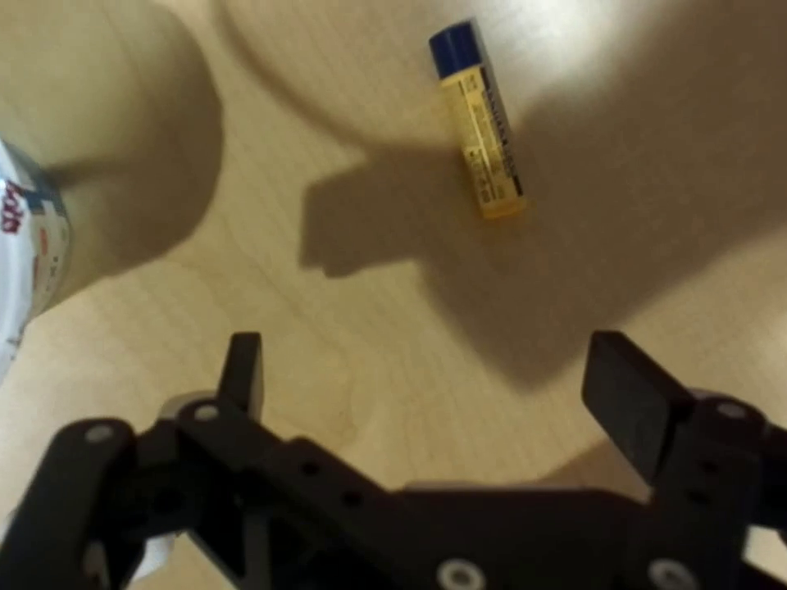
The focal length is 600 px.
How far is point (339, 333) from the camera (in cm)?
22.9
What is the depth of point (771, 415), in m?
0.26
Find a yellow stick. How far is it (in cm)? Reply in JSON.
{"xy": [483, 132], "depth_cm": 20.9}
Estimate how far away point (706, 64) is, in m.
0.23
